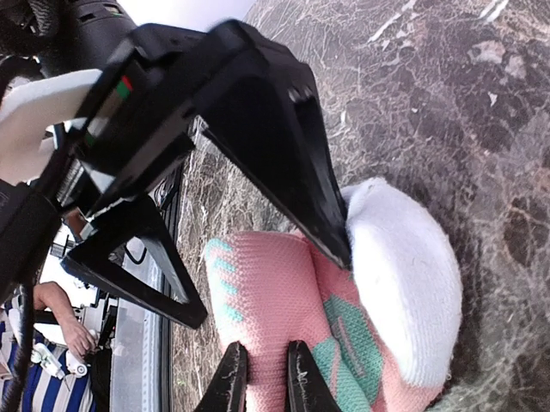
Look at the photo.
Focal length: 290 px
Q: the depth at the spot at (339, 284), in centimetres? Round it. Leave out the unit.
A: 10
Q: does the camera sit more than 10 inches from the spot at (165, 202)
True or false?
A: true
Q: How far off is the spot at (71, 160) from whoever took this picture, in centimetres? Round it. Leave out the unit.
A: 9
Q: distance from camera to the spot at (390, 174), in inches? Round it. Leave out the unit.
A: 4
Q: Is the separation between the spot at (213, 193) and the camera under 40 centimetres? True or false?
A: true
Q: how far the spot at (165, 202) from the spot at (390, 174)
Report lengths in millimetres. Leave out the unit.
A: 401
